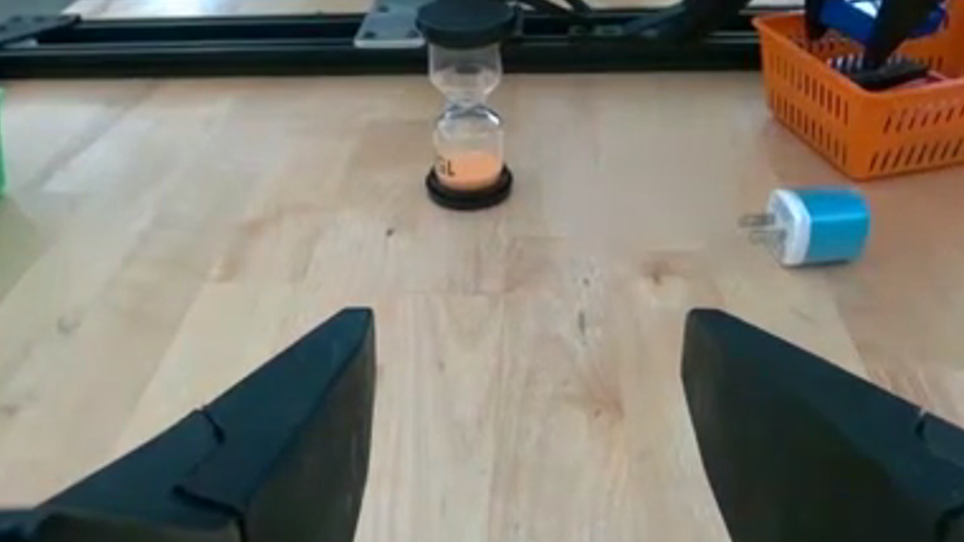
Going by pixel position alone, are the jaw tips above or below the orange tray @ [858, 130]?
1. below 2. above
1. below
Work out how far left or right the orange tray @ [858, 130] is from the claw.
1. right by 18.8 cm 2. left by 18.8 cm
1. right by 18.8 cm
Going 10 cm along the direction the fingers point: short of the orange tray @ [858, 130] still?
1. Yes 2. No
1. Yes
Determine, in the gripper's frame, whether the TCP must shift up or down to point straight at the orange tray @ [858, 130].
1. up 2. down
2. down
